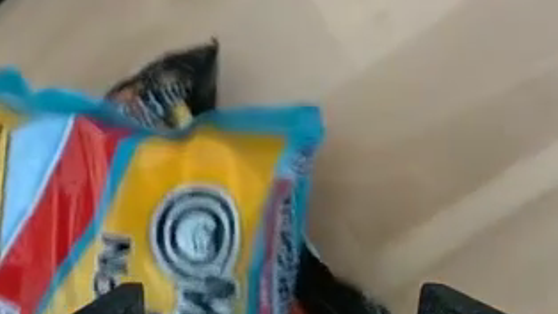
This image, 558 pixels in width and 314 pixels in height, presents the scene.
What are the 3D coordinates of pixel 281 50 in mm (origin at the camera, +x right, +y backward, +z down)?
(0, -186, -33)

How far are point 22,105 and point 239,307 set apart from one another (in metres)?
0.077

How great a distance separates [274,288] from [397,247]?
5.6 cm

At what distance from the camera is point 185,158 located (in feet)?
0.442

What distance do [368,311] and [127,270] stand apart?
0.072 meters

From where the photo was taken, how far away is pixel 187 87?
168mm

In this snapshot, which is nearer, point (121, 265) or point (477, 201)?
point (121, 265)

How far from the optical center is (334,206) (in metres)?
0.182

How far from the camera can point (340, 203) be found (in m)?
0.181

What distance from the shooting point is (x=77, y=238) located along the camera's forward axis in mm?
138

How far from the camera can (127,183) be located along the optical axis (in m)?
0.136

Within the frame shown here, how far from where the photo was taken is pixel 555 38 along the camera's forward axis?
170 millimetres

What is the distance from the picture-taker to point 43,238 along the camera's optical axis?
0.458 feet

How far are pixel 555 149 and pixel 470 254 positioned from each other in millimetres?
37

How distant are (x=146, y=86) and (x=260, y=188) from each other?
5.8cm

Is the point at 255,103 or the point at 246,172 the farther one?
the point at 255,103

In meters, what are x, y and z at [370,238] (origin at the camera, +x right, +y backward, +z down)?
(0.028, -0.179, 0.025)

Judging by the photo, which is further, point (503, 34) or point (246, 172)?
point (503, 34)

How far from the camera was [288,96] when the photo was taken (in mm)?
185

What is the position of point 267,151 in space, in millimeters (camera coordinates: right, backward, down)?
(-3, -134, -1)

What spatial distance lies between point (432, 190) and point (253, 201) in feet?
0.221
